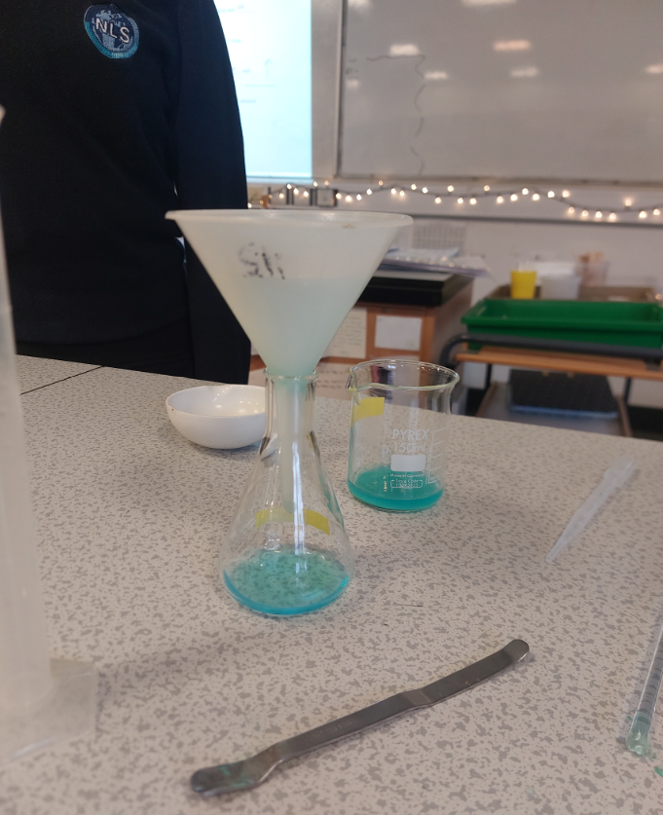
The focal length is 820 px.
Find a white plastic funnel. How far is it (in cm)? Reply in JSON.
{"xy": [289, 272], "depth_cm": 32.3}
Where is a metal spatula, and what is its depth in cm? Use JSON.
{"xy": [351, 724], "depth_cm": 31.1}
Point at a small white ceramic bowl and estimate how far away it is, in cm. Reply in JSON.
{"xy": [219, 415], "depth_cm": 52.2}
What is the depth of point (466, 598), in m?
0.389
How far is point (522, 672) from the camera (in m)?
0.345
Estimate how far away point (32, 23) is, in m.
0.667
